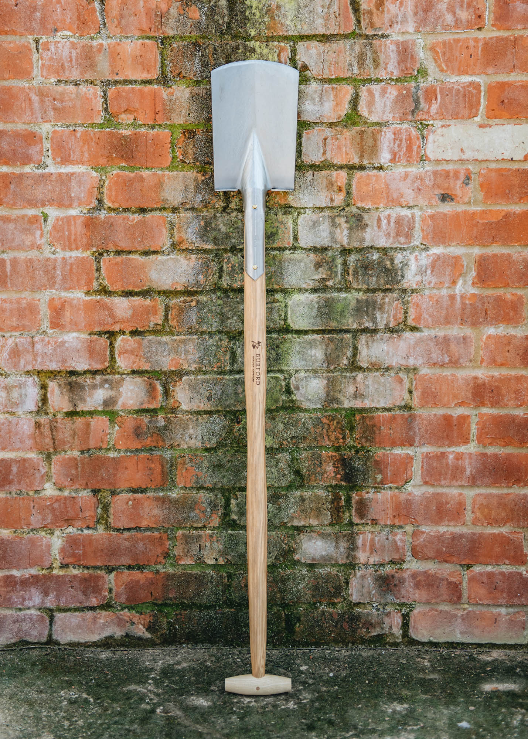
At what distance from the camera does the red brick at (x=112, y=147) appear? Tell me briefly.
About 1.31 m.

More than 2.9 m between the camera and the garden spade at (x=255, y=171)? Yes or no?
No

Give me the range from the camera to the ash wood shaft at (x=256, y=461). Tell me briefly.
Somewhere near 1.22 m.

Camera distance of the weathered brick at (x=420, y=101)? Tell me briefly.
1.29 m.

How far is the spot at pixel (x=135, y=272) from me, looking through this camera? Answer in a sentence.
Its depth is about 1.33 m.

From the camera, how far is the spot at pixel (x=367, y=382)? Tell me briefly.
Maybe 1.34 m.

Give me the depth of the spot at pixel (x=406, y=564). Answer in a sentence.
I'd estimate 1.36 m.

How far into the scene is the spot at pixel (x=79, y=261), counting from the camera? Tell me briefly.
Somewhere near 1.33 m.

